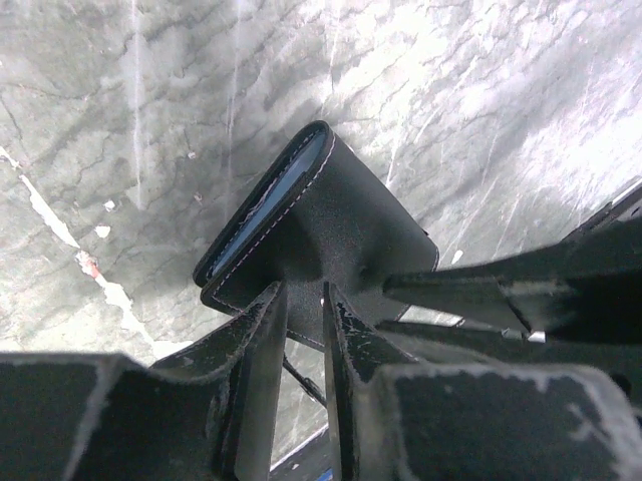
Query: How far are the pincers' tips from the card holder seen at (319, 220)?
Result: ~3 cm.
